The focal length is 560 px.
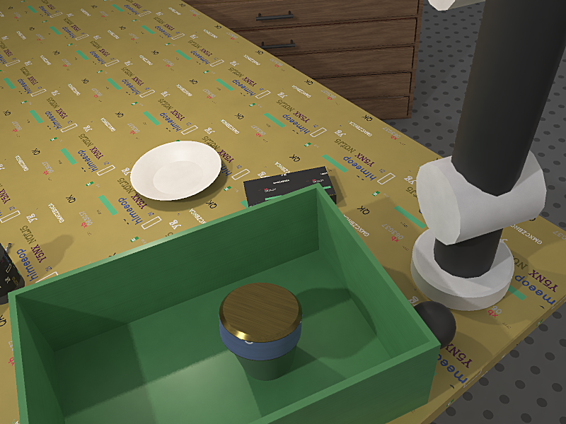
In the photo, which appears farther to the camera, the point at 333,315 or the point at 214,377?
the point at 333,315

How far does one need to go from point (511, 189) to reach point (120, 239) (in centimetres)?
54.0

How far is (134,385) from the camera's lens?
25.54 inches

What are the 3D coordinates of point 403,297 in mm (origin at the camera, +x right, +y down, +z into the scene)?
(123, 87, 567)

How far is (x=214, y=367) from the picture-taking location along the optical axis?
65.8cm

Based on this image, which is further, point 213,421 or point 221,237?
point 221,237

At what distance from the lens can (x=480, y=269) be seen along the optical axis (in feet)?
2.207

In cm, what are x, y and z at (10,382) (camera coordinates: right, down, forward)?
(-32.6, 20.5, 66.7)

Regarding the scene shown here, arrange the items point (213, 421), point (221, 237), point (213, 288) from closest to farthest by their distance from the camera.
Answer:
point (213, 421) → point (221, 237) → point (213, 288)

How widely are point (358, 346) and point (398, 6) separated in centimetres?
131.0

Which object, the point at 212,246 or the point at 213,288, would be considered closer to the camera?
the point at 212,246

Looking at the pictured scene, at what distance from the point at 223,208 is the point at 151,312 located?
8.21 inches

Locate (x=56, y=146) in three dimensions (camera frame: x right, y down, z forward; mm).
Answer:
(-406, -118, 1000)

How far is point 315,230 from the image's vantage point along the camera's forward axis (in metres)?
0.746

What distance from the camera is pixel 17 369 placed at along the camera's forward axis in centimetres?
54.1

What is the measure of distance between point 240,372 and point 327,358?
102 millimetres

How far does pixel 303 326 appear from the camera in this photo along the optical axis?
0.688m

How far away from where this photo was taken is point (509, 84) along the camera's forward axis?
1.589 feet

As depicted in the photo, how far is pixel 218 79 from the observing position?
1121 millimetres

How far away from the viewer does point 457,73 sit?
7.118 feet

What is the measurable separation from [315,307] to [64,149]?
0.568 metres

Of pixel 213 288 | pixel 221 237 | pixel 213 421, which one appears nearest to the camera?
pixel 213 421

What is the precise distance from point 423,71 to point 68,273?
1872mm
